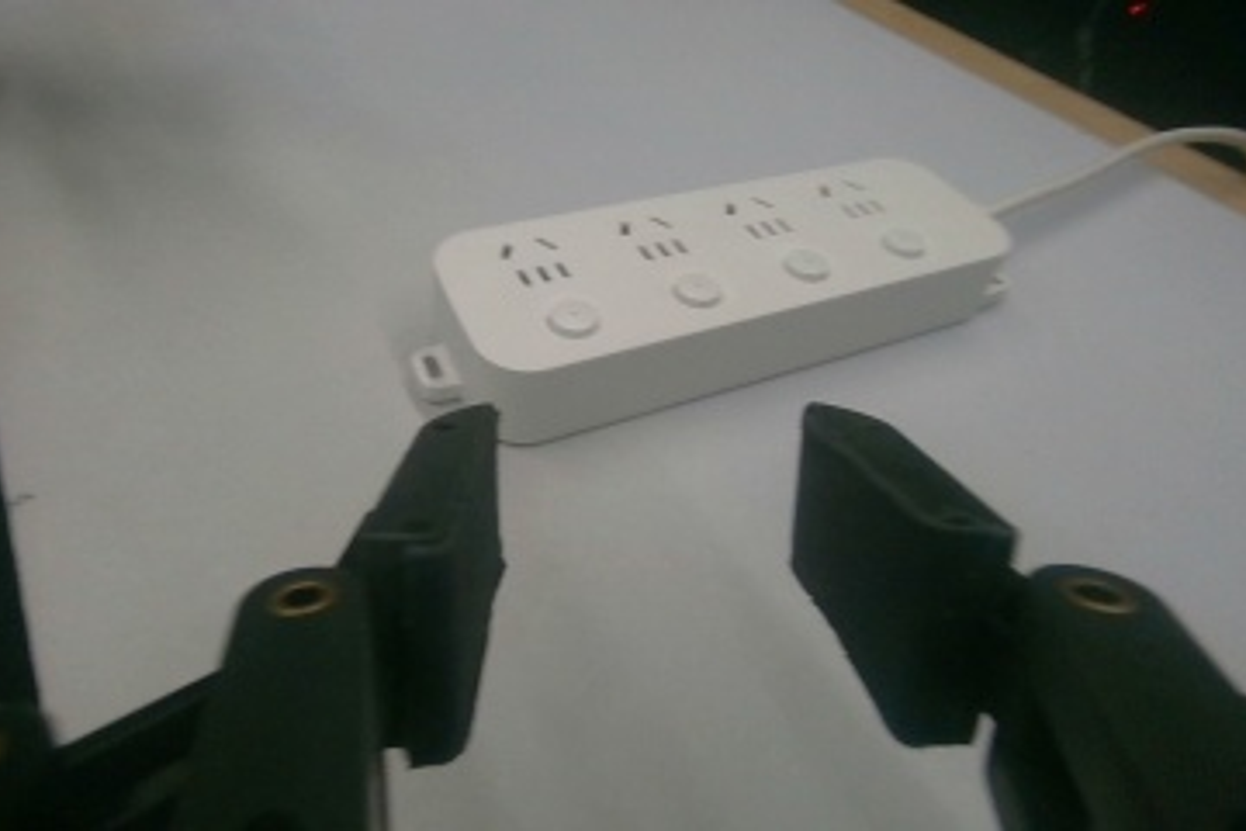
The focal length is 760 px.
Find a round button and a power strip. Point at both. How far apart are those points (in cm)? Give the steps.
Round button: at (576, 316), depth ≈ 21.6 cm
Power strip: at (631, 306), depth ≈ 22.4 cm
Offset in the image plane ≈ 1.7 cm
Depth offset = 22.4 − 21.6 = 0.8 cm
Total distance = √(offset in the image plane² + depth offset²) = √(1.7² + 0.8²) = 1.9 cm
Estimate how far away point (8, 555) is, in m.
0.201
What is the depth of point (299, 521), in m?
0.200
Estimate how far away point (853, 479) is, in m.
0.086
